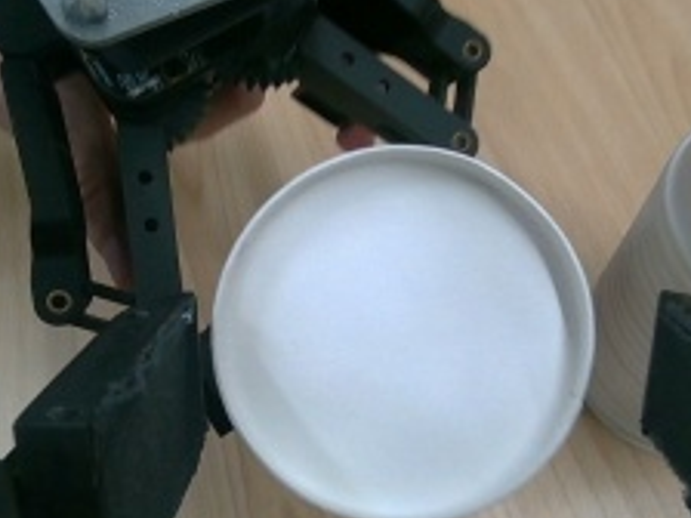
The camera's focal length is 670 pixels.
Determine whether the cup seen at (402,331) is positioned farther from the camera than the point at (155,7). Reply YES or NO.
YES.

